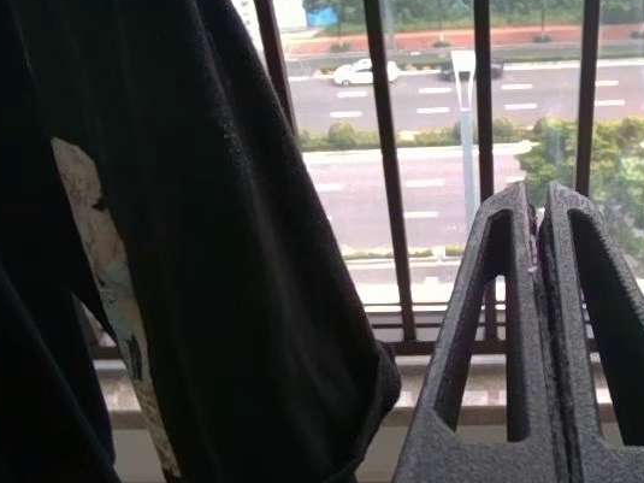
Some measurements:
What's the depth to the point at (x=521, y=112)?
38.1 inches
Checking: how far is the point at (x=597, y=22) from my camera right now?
34.0 inches
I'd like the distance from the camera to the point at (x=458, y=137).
39.7 inches
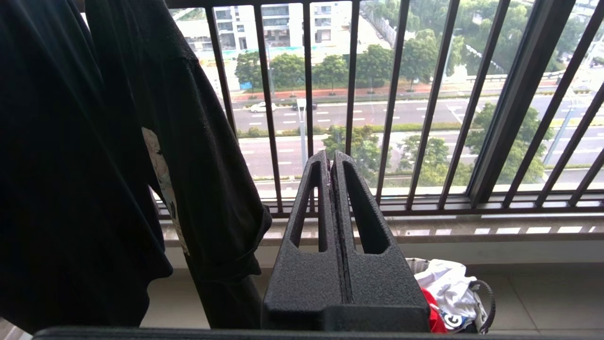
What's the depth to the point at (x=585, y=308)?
45.8 inches
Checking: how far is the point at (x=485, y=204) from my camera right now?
46.4 inches
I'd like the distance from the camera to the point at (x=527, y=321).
44.9 inches
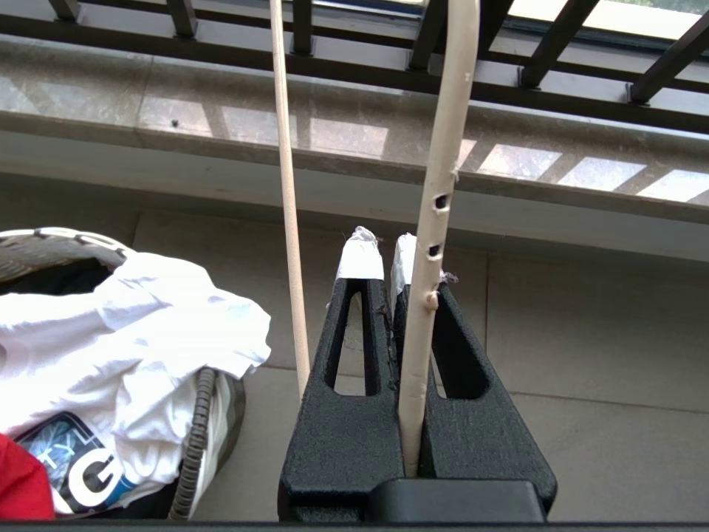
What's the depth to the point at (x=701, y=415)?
30.0 inches
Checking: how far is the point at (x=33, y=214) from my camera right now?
30.1 inches
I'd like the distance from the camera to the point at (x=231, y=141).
21.2 inches
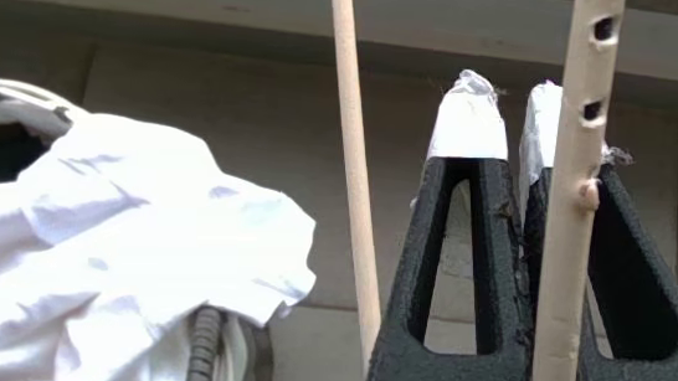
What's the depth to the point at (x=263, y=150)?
31.1 inches
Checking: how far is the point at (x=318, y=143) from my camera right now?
31.0 inches
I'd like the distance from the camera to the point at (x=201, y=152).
16.9 inches
